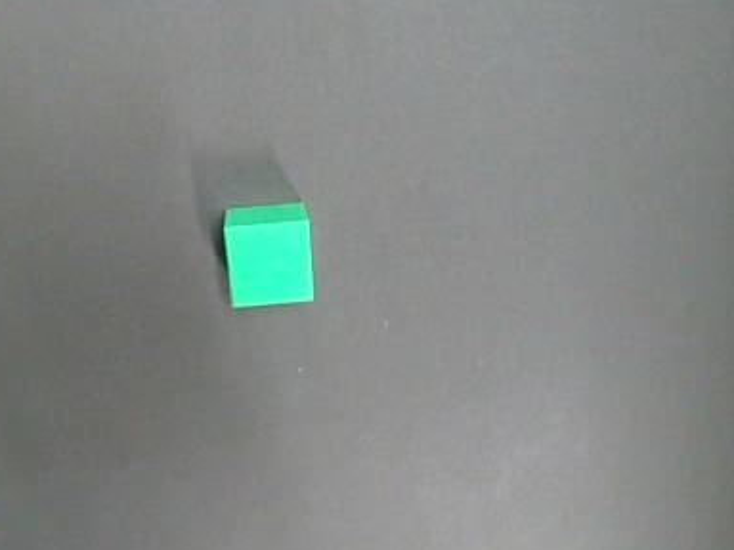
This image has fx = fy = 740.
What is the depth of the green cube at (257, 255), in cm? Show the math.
True size ≈ 3.5 cm
Opposite edges: (226, 259), (310, 251)
Apparent size = √((310 - 226)² + (259 - 251)²) = 84 px
Distance = focal length × true size / apparent size = 740 × 3.5 / 84 = 30.8 cm
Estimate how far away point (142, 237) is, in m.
0.334
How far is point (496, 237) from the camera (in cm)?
33.7
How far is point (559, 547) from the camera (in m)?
0.410
